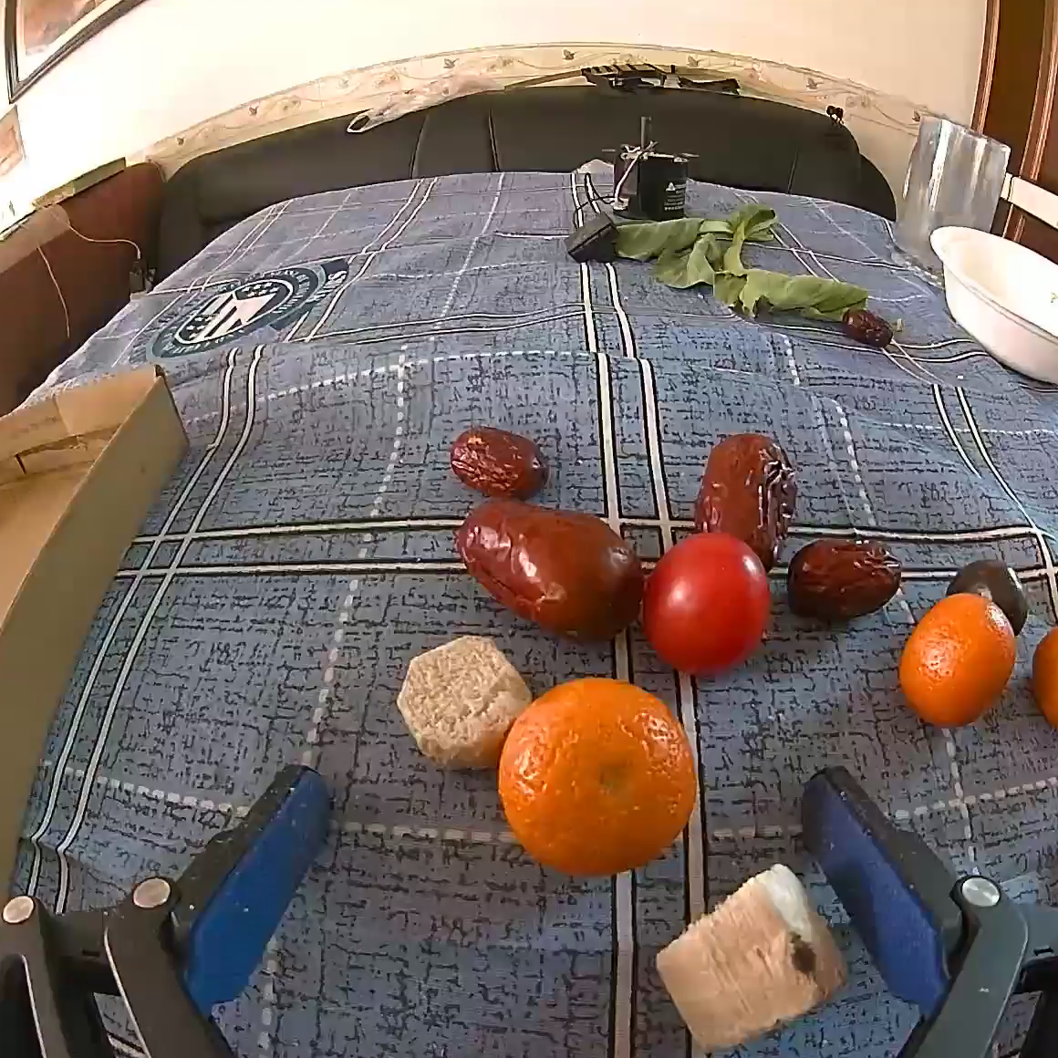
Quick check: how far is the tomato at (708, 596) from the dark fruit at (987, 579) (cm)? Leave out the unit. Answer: 8.8
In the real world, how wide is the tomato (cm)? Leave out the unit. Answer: 2.7
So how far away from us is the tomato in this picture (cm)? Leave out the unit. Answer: 11.2
